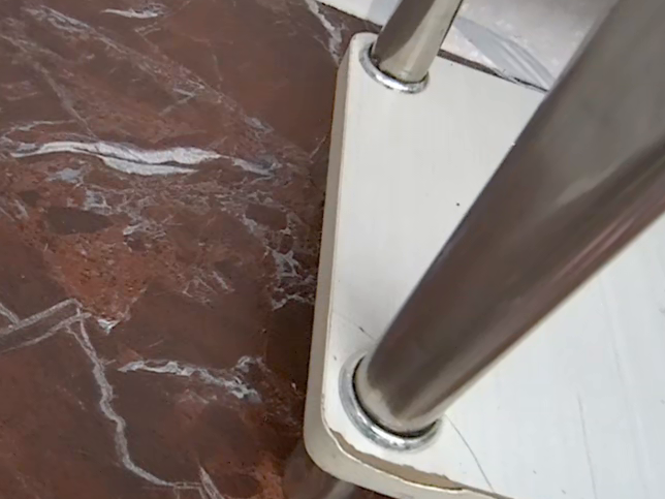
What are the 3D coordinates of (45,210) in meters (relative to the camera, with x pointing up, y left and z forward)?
(0.016, 0.123, 0.279)

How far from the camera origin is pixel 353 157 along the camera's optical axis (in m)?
0.27

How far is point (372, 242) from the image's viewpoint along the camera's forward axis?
0.801 feet

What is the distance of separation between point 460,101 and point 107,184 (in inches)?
6.12

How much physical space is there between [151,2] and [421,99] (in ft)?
0.60

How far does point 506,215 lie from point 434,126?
153mm

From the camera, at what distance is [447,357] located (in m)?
0.18

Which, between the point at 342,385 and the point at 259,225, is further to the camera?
the point at 259,225

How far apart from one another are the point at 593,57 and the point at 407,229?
0.12m

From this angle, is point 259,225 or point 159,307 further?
point 259,225

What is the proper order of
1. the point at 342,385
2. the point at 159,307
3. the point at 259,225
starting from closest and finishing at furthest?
the point at 342,385 → the point at 159,307 → the point at 259,225

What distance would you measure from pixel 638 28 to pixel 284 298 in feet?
0.64

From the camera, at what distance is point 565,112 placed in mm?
138

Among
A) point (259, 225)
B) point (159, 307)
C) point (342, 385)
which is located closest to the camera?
point (342, 385)

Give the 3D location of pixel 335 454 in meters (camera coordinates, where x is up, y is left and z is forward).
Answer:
(-0.054, 0.001, 0.196)

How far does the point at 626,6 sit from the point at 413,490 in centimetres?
12.6

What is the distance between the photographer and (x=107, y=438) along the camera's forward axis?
23.0cm

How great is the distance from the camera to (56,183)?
0.29 meters

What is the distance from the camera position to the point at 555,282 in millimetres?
151

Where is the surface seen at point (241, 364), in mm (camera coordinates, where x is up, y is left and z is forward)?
(-43, 38, 271)

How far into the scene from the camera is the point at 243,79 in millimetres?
385

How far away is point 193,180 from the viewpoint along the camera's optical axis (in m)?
0.32
